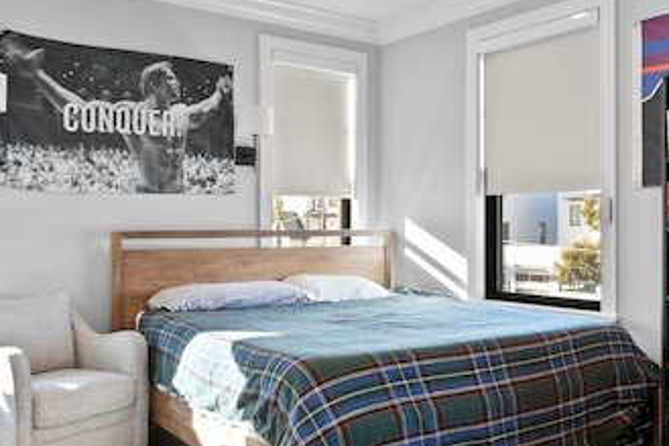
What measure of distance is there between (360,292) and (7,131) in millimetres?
2233

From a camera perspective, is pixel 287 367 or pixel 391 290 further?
pixel 391 290

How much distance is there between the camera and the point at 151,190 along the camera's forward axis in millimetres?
4562

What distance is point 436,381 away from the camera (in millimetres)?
2857

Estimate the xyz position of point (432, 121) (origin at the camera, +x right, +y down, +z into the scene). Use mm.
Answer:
(679, -706, 5162)

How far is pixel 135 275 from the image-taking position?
14.4 feet

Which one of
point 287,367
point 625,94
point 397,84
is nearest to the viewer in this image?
point 287,367

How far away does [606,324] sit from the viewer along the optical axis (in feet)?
11.6

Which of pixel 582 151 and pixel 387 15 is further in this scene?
pixel 387 15

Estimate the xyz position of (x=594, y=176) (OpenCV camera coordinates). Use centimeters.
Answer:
(143, -26, 407)

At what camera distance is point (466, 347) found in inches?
119

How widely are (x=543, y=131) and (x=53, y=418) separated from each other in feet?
9.90

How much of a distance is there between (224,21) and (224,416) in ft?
9.11

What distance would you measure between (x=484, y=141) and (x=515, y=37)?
0.68 meters

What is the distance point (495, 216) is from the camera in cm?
481

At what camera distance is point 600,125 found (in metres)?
4.00

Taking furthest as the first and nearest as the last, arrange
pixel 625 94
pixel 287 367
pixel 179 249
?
pixel 179 249
pixel 625 94
pixel 287 367

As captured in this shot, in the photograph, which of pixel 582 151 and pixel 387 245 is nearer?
pixel 582 151

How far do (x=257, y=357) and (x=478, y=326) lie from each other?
44.0 inches

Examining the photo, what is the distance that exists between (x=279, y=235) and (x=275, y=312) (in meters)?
0.95

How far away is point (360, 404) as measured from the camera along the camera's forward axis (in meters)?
2.65

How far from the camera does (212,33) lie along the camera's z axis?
15.8 ft

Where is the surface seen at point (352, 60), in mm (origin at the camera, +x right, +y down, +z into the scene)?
(137, -1192, 5458)
